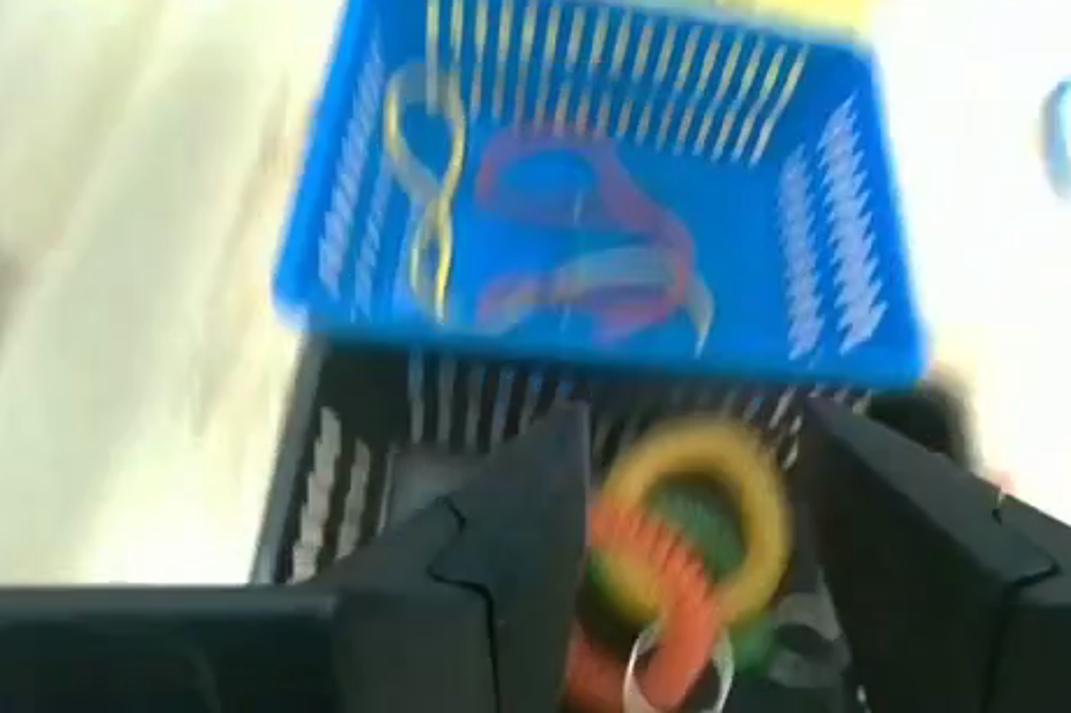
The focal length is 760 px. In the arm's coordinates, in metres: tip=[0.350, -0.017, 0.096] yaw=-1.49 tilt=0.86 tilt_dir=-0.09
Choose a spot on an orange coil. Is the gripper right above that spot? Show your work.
Orange coil: at (633, 535)
Going straight down, the gripper lands at: (614, 540)
Error right in the picture ≈ 0.004 m
Error up in the picture ≈ 0.002 m
Picture right, in the arm's axes = (cos(yaw), sin(yaw)) = (cos(-1.49), sin(-1.49)) = (0.081, -0.997)
Picture up, in the arm's axes = (-sin(yaw), cos(yaw)) = (0.997, 0.081)
Move = error right * picture right + error up * picture up = 0.004 * (0.081, -0.997) + 0.002 * (0.997, 0.081) = (0.002, -0.004) m
New position = tip + move = (0.350, -0.017) + (0.002, -0.004) = (0.352, -0.021) m
Length of the move = sqrt(0.002^2 + (-0.004)^2) = 0.004 m
Lined up (within 0.02 m)? 0.004 < 0.02, so yes
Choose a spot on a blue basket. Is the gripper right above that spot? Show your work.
Blue basket: at (595, 193)
Going straight down, the gripper lands at: (614, 540)
Error right in the picture ≈ -0.005 m
Error up in the picture ≈ 0.115 m
Picture right, in the arm's axes = (cos(yaw), sin(yaw)) = (cos(-1.49), sin(-1.49)) = (0.081, -0.997)
Picture up, in the arm's axes = (-sin(yaw), cos(yaw)) = (0.997, 0.081)
Move = error right * picture right + error up * picture up = -0.005 * (0.081, -0.997) + 0.115 * (0.997, 0.081) = (0.114, 0.014) m
New position = tip + move = (0.350, -0.017) + (0.114, 0.014) = (0.464, -0.003) m
Length of the move = sqrt(0.114^2 + 0.014^2) = 0.115 m
Lined up (within 0.02 m)? 0.115 >= 0.02, so no
